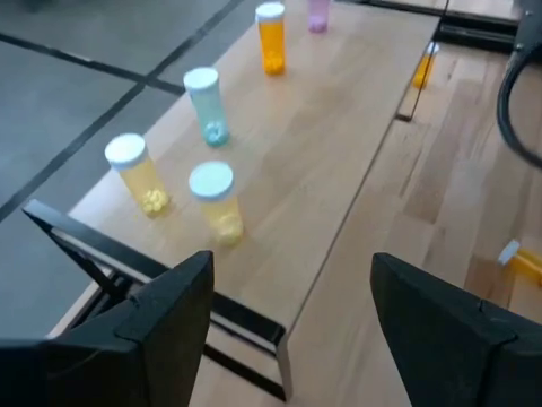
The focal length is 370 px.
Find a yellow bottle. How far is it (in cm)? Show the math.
Position in the image: (127, 154)
Edge pixels: (124, 182), (154, 167)
Span in pixels = √((154 - 124)² + (182 - 167)²) = 34 px
True span ≈ 2.2 cm
Distance = focal length · true span / span in pixels = 370 · 2.2 / 34 = 23.9 cm
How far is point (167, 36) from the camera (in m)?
2.314
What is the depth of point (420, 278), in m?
0.086
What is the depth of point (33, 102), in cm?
204.1
